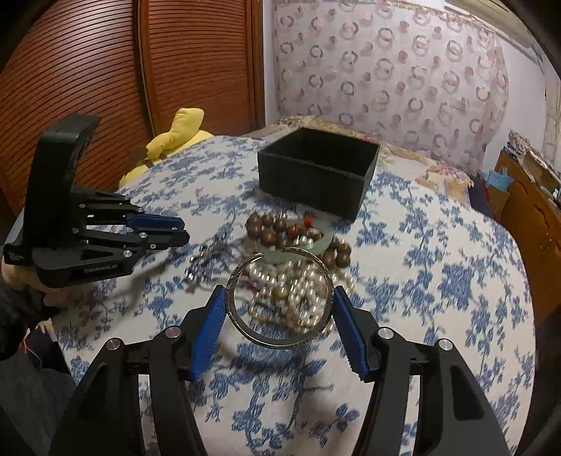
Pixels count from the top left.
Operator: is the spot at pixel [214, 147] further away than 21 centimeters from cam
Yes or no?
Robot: yes
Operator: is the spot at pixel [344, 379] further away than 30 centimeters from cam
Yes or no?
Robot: no
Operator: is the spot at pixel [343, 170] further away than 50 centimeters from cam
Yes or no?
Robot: no
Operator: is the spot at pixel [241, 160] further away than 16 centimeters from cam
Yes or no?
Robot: yes
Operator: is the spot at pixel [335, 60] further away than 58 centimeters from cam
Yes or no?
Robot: yes
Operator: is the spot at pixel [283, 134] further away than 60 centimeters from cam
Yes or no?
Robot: yes
